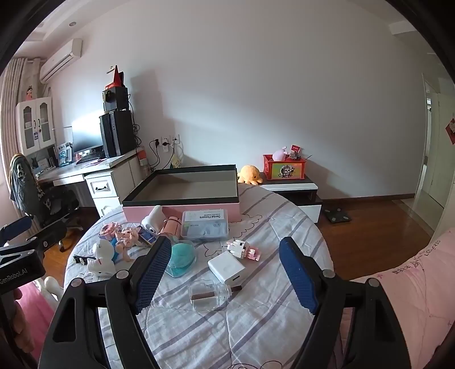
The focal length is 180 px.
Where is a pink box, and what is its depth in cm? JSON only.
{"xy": [209, 187], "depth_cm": 54.5}
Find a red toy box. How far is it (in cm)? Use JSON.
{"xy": [288, 169], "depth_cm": 133.1}
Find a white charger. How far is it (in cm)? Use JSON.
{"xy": [226, 268], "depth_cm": 24.0}
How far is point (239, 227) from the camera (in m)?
0.36
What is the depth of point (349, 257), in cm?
100.9
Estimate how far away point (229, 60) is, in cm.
116.0
